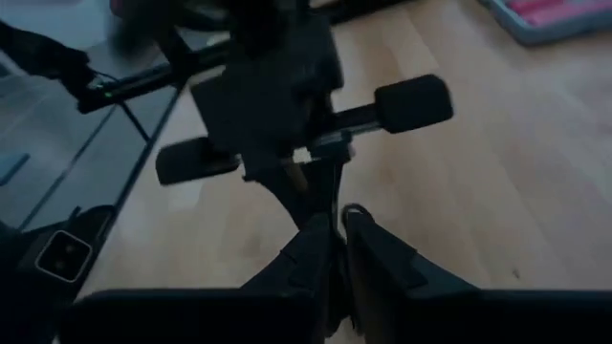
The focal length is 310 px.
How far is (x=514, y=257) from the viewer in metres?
0.205

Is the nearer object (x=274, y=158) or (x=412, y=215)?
(x=274, y=158)

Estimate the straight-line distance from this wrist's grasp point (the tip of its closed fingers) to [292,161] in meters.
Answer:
0.091

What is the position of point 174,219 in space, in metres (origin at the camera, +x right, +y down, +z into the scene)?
(-0.148, 0.050, 0.343)

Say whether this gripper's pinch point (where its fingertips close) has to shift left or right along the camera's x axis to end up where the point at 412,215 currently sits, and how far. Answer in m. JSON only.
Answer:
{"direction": "right", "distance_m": 0.073}

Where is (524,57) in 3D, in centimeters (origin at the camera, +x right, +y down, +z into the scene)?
(23.3, -12.6, 33.4)

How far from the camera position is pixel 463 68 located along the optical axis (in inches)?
14.01

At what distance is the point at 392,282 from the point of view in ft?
0.210

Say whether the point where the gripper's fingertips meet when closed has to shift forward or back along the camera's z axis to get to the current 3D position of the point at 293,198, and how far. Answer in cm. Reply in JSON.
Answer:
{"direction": "forward", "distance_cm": 8.8}

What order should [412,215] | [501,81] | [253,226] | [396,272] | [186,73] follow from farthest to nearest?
[186,73]
[501,81]
[253,226]
[412,215]
[396,272]

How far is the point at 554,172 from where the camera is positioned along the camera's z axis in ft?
0.772

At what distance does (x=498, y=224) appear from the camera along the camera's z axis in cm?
22.3

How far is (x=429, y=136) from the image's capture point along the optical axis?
0.991 feet

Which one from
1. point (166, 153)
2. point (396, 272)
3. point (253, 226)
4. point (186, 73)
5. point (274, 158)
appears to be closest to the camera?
point (396, 272)

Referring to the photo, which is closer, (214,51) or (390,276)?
(390,276)

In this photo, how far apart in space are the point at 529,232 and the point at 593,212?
4.2 cm

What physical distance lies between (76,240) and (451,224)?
1.202ft

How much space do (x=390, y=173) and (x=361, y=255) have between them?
0.693 ft

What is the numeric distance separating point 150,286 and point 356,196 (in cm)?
20.9

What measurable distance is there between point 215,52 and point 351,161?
440 mm

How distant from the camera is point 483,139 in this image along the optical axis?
0.910ft

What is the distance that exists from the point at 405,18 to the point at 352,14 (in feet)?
0.346

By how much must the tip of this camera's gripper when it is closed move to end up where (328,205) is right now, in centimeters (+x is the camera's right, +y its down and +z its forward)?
(0.2, 0.2, 8.8)

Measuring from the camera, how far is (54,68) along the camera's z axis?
609 mm

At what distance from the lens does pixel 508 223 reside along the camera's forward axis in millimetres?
221

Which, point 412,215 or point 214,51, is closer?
point 412,215

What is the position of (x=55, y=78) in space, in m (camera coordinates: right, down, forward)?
(-0.515, -0.194, 0.628)
